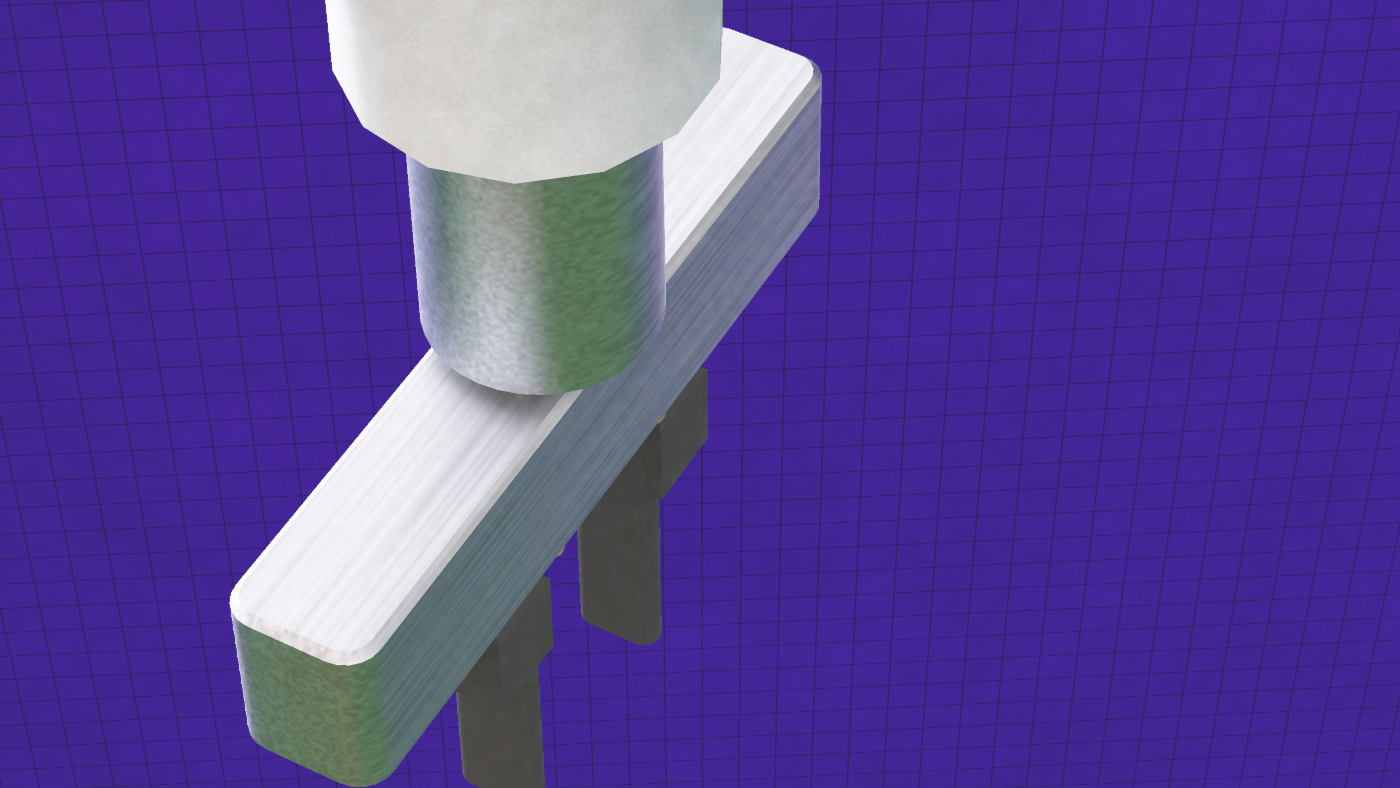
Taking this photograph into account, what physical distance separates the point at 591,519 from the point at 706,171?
0.249 ft

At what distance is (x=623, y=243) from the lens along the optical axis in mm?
613

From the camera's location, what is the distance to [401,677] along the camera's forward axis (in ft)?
2.011

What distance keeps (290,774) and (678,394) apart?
48.9 cm

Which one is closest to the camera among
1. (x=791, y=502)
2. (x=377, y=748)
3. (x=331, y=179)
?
(x=377, y=748)

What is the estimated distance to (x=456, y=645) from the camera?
0.628 m

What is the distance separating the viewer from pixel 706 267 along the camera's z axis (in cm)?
66.7

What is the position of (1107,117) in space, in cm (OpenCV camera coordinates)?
(9.8, -6.7, 95.6)

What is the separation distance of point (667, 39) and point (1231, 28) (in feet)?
1.269

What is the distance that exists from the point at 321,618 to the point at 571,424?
0.058 metres

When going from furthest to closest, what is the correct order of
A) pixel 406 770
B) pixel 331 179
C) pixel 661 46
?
pixel 406 770, pixel 331 179, pixel 661 46

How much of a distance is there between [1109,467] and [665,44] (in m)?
0.501

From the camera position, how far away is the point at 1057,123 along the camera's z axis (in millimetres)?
956

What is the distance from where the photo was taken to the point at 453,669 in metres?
0.631

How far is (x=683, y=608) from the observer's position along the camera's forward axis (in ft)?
3.581

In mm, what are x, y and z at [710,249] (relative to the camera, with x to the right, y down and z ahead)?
(2, -24, 665)

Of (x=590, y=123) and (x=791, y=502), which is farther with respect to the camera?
(x=791, y=502)

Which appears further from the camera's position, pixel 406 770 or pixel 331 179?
pixel 406 770

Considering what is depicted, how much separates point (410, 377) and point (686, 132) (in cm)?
7.1

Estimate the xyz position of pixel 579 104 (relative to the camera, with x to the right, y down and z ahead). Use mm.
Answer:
(-17, -42, 572)

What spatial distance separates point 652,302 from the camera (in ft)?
2.071

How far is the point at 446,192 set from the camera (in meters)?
0.603

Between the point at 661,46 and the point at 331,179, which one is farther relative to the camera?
the point at 331,179
